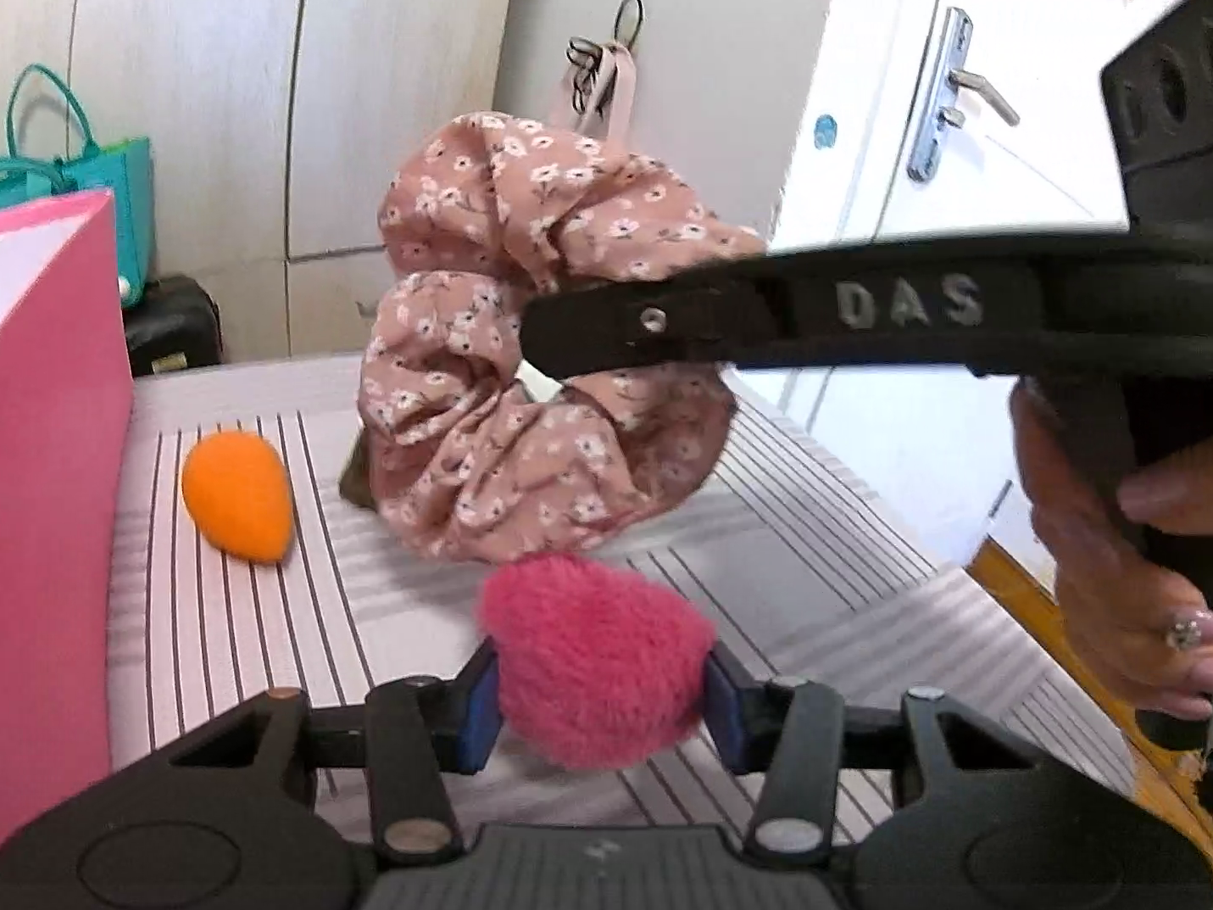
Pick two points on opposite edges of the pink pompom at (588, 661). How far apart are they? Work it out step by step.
Actual size: about 4.6 cm
Edge pixels: (568, 767), (607, 566)
Size in the image = sqrt((607 - 568)^2 + (767 - 566)^2) = 205 px
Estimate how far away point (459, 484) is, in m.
0.152
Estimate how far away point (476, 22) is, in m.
0.797
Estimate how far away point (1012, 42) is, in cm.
49.2
